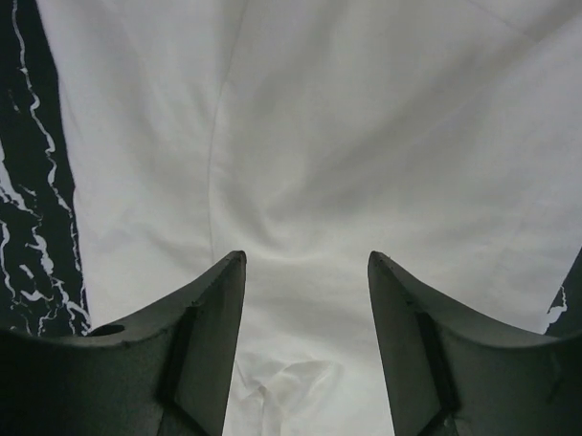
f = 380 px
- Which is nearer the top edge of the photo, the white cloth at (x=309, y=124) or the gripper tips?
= the white cloth at (x=309, y=124)
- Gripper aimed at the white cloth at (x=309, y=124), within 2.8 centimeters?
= yes
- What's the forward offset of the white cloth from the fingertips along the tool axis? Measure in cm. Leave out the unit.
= 6.4
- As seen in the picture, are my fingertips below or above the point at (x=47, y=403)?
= above
